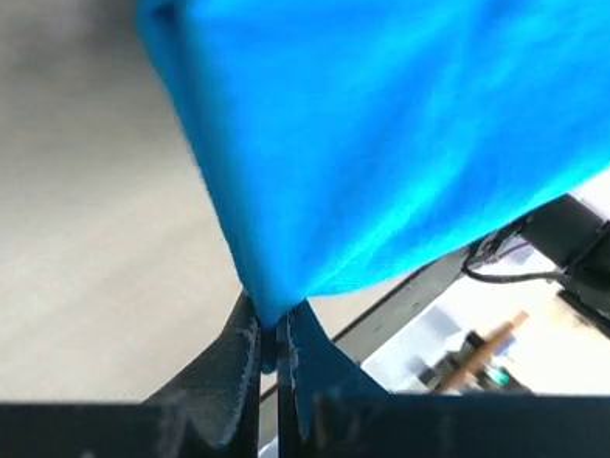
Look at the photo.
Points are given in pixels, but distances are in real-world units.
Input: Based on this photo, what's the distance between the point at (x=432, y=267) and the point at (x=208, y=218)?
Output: The Euclidean distance from the point at (x=432, y=267) to the point at (x=208, y=218) measures 340 mm.
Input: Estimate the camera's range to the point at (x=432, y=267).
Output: The depth of the point at (x=432, y=267) is 514 mm.
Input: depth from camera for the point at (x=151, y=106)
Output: The distance from the camera to the point at (x=151, y=106) is 149 mm.
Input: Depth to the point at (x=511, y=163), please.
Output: The photo places the point at (x=511, y=163) at a depth of 189 mm.
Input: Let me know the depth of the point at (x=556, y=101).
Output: The depth at the point at (x=556, y=101) is 194 mm.
